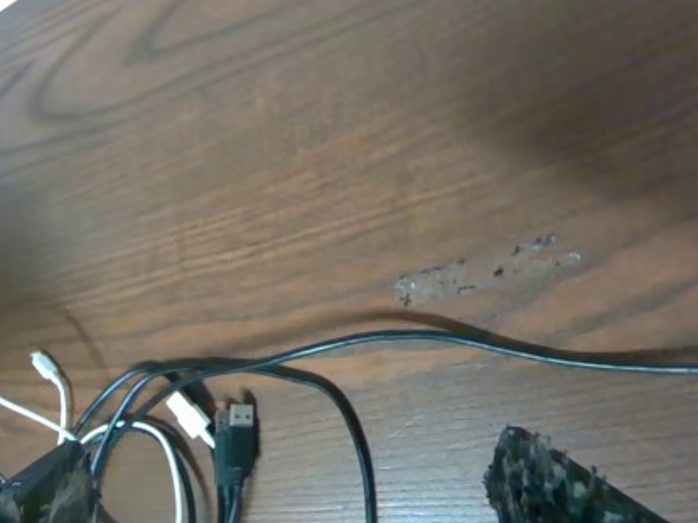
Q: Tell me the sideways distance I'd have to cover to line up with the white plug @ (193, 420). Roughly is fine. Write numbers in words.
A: Five centimetres to the left.
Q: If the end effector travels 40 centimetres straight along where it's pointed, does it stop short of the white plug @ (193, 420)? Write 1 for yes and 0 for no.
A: 0
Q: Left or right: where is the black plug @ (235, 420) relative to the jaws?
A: Left.
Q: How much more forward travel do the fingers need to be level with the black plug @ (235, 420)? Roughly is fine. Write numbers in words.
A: Seventeen centimetres.
